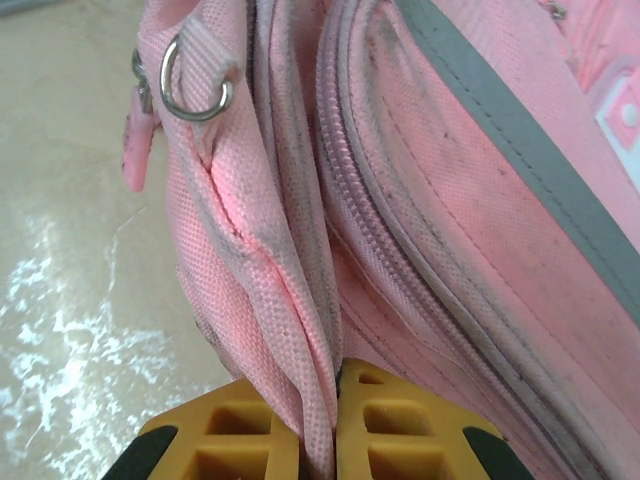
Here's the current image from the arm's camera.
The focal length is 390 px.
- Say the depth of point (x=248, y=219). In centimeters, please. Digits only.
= 6
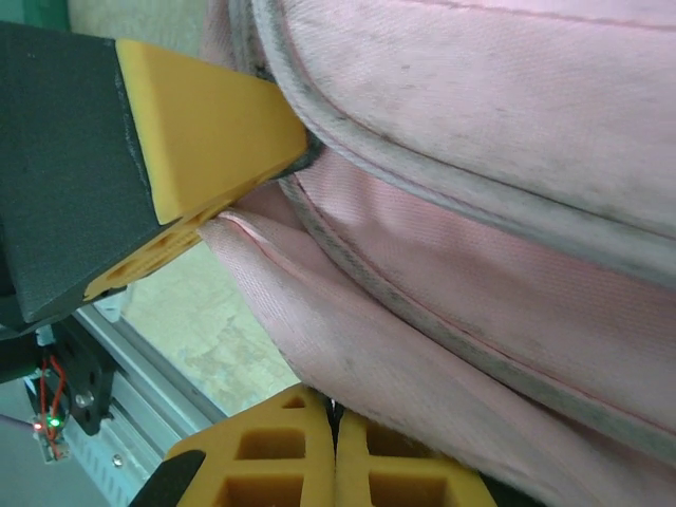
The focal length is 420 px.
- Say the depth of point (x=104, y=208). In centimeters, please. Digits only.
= 8
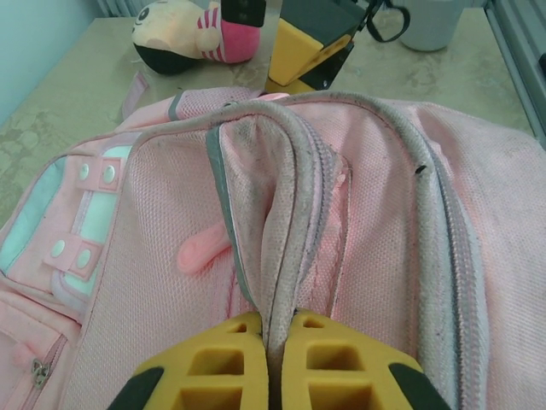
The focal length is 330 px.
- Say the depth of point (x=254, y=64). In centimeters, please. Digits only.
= 50
